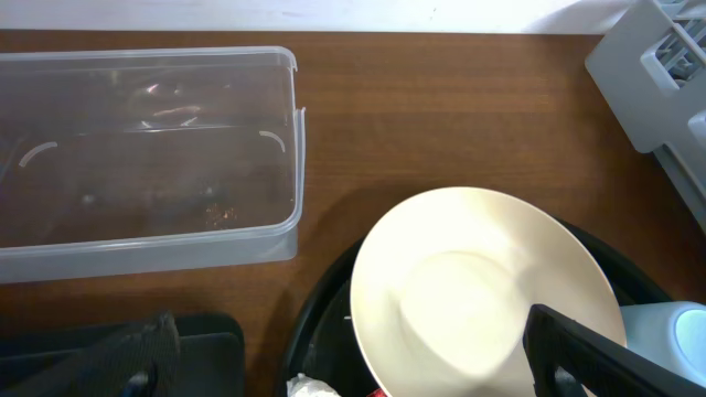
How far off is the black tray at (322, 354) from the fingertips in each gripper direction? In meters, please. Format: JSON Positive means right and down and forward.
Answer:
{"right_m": -0.026, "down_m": 0.174, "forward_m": 0.139}
